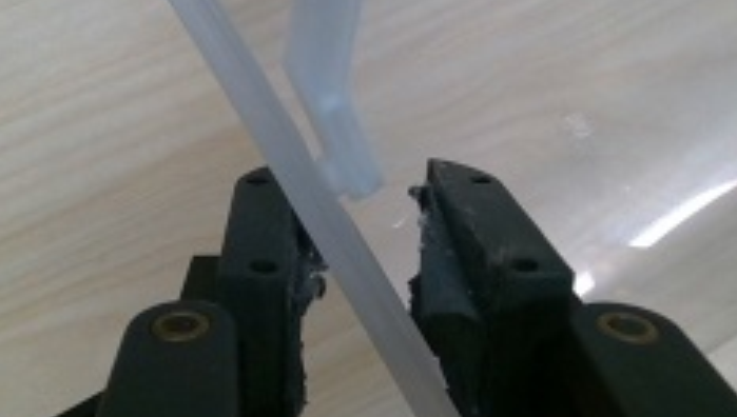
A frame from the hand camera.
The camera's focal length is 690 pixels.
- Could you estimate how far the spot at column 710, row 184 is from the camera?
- 7.6in
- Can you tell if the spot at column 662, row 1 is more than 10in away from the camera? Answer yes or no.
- no
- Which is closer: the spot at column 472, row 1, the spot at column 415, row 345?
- the spot at column 415, row 345
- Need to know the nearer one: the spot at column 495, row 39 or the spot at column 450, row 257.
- the spot at column 450, row 257
